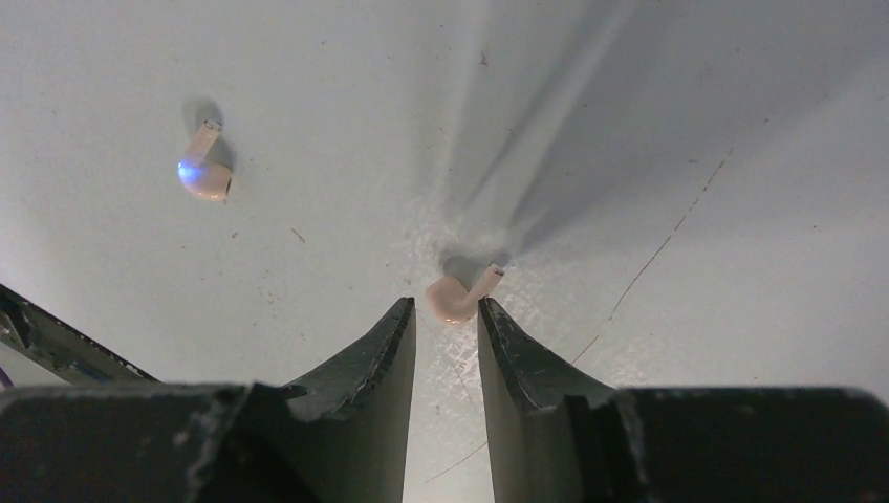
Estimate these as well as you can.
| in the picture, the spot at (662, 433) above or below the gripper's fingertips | below |
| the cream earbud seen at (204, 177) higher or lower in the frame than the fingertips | higher |
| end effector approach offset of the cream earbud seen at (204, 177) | 4.7 centimeters |
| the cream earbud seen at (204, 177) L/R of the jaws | left |
